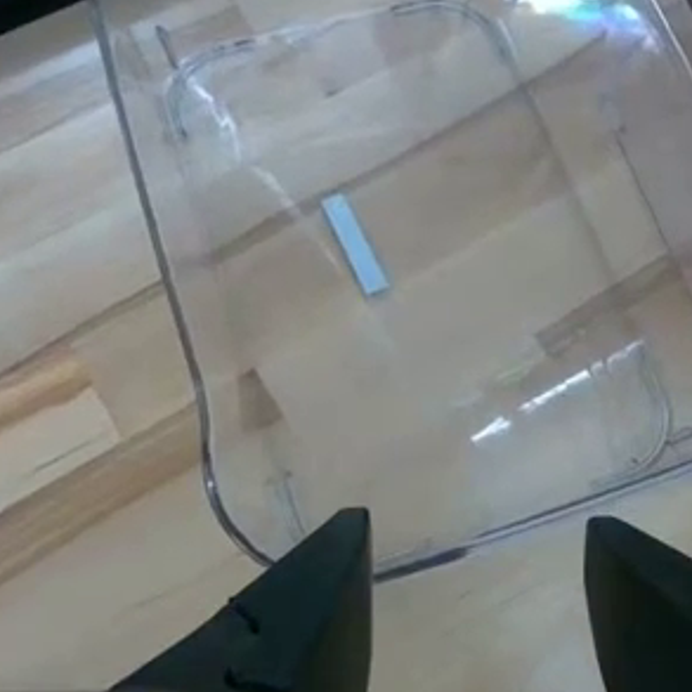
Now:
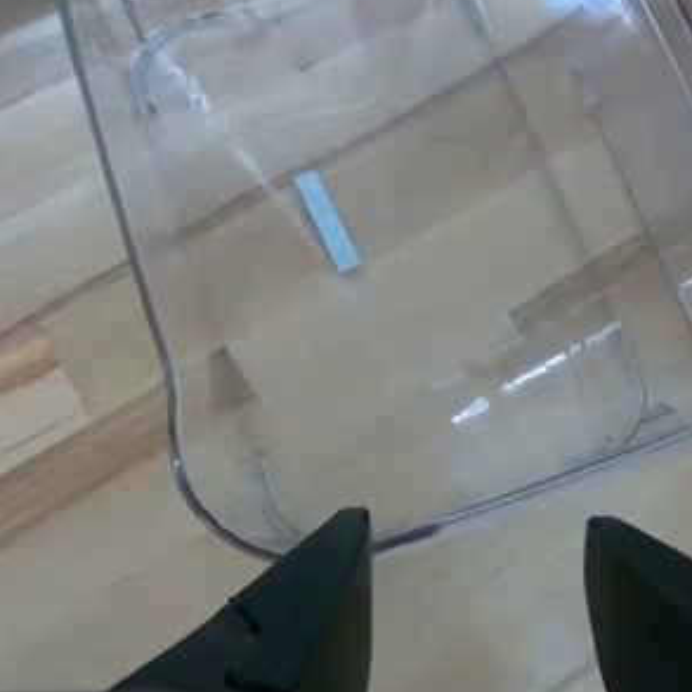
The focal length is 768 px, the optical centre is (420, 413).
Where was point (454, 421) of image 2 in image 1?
[474, 440]
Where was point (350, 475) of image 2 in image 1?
[375, 496]
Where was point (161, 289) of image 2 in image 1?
[191, 310]
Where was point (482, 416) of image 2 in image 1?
[503, 436]
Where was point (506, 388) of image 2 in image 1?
[527, 407]
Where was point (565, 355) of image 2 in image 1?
[587, 373]
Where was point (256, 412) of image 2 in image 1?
[283, 433]
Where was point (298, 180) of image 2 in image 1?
[326, 204]
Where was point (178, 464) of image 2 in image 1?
[210, 481]
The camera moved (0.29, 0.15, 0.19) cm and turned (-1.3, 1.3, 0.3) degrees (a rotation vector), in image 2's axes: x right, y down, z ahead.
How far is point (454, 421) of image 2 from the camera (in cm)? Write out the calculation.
Match in image 1: (474, 440)
Lens distortion: small
Corrected for the turn = (474, 440) rotated by (1.3, -1.3, -0.3) degrees = (457, 422)
Shift in x = 457 - 454 = 3 px, too small to triangulate
Depth ≈ 27.9 cm
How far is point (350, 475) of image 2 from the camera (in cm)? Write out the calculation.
Match in image 1: (375, 496)
Lens distortion: small
Corrected for the turn = (375, 496) rotated by (1.3, -1.3, -0.3) degrees = (358, 479)
Shift in x = 358 - 350 = 8 px, too small to triangulate
Depth ≈ 27.0 cm
